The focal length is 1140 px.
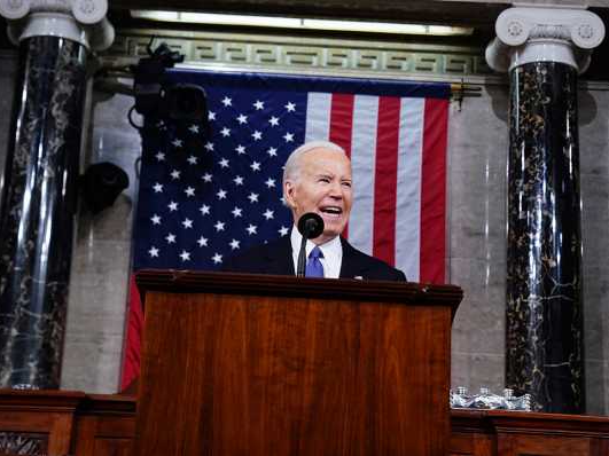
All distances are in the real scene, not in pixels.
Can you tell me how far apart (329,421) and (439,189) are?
6185 millimetres

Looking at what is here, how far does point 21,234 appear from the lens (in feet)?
28.1

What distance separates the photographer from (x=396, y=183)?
31.6 feet

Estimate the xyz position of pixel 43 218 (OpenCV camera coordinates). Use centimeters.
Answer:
(-197, -7, 859)

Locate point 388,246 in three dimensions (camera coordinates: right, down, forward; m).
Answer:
(0.69, 0.16, 9.46)

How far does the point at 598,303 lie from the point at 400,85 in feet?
8.17

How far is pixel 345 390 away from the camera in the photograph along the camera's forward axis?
3.64 metres

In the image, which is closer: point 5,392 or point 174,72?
point 5,392

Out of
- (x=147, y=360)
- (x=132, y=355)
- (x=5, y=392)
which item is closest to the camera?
(x=147, y=360)

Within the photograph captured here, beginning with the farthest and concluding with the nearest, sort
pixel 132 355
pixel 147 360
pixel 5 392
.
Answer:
pixel 132 355 → pixel 5 392 → pixel 147 360

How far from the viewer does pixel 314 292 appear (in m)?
3.73

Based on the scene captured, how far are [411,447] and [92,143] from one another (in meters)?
6.69

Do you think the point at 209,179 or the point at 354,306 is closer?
the point at 354,306

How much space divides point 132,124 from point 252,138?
1.02 m

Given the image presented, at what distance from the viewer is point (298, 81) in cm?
982

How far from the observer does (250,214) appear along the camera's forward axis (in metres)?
9.52

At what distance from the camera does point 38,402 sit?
4784 mm

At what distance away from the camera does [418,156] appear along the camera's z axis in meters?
9.69

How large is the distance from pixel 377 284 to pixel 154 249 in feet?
19.3

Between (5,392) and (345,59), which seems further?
(345,59)

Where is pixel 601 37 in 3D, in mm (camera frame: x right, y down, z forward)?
(2340, -1505, 8994)

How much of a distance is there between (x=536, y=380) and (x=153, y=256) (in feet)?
10.6

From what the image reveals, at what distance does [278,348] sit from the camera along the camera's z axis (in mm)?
3674
